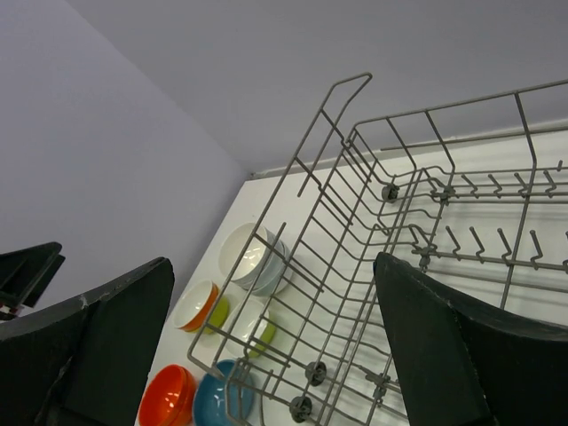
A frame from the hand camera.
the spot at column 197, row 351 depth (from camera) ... 72 centimeters.
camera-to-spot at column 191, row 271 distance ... 96 centimeters.
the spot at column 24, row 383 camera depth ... 6 centimeters.
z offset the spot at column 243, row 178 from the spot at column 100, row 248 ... 27 centimeters.
